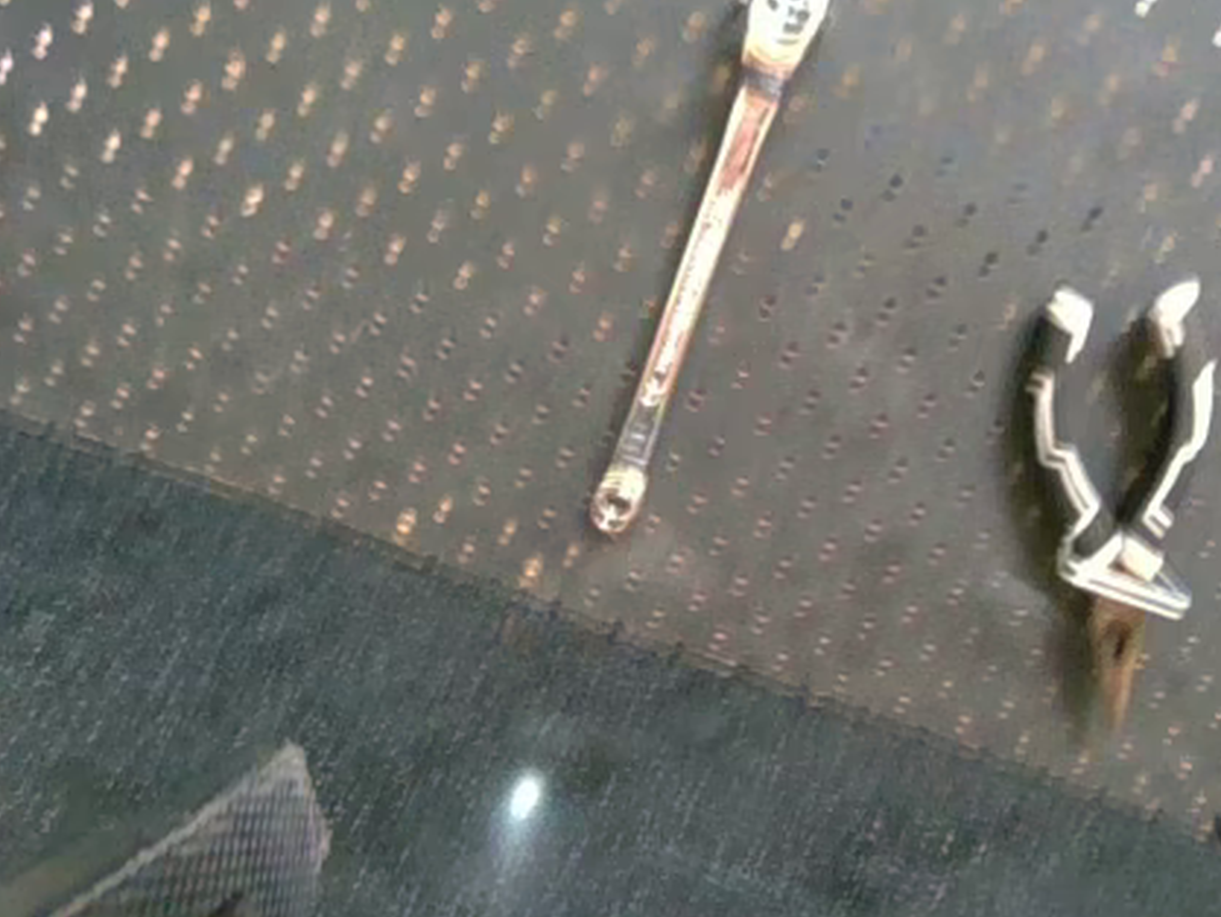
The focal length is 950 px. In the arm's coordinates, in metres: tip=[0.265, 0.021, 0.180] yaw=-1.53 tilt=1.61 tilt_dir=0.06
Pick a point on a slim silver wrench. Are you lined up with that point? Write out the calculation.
Slim silver wrench: at (699, 246)
Spot straight below the gripper: below the picture
Gap right in the picture ≈ -0.033 m
Gap up in the picture ≈ 0.241 m
Picture right, in the arm's axes = (cos(yaw), sin(yaw)) = (cos(-1.53), sin(-1.53)) = (0.041, -0.999)
Picture up, in the arm's axes = (-sin(yaw), cos(yaw)) = (0.999, 0.041)
Move = gap right × picture right + gap up × picture up = -0.033 × (0.041, -0.999) + 0.241 × (0.999, 0.041) = (0.239, 0.043) m
Target = tip + move = (0.265, 0.021) + (0.239, 0.043) = (0.504, 0.064) m
Length of the move = √(0.239² + 0.043²) = 0.243 m
Lined up (within 0.02 m)? 0.243 ≥ 0.02, so no
